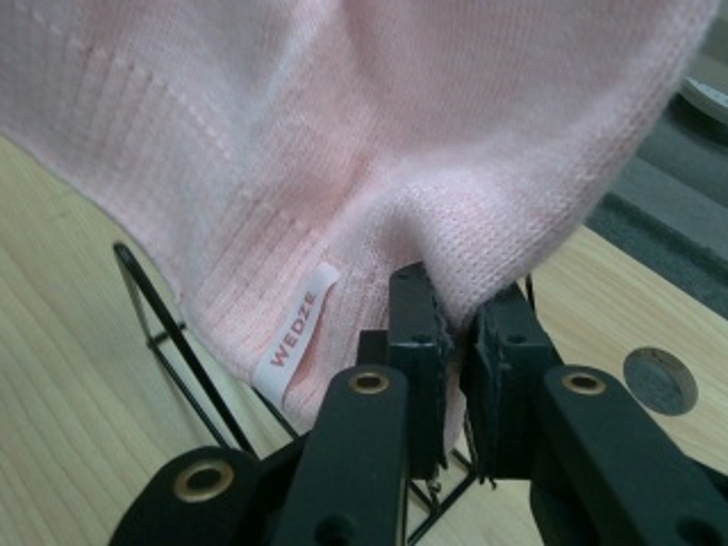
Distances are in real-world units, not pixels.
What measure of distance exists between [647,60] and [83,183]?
0.517 feet

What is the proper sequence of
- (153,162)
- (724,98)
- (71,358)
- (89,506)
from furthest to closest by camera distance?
1. (724,98)
2. (71,358)
3. (89,506)
4. (153,162)

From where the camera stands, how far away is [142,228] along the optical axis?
16.0 centimetres

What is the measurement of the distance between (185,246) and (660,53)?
5.23 inches

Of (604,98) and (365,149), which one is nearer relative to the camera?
(604,98)

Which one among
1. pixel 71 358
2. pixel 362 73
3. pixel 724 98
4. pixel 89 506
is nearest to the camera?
pixel 362 73

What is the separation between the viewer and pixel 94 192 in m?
0.161

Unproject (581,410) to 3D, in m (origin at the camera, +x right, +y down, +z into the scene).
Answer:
(0.028, 0.018, 0.061)

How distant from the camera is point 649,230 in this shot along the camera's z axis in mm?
1214

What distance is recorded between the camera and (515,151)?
95 millimetres

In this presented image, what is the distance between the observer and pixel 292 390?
0.147 metres

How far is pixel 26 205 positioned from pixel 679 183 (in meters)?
1.494

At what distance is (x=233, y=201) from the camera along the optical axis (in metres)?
0.144

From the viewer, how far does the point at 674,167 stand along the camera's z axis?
4.496 ft

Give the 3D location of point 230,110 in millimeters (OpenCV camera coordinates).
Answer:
(-37, -46, 143)

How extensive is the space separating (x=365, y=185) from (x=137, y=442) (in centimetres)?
22.5

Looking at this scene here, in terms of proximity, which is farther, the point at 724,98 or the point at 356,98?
the point at 724,98

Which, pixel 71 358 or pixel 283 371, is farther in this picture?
pixel 71 358

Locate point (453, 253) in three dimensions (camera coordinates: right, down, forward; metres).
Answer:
(0.017, -0.004, 0.092)

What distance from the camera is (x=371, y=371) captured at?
0.071 metres

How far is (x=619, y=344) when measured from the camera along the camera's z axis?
0.326 m

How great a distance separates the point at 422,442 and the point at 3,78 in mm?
155

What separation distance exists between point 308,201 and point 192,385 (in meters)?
0.202
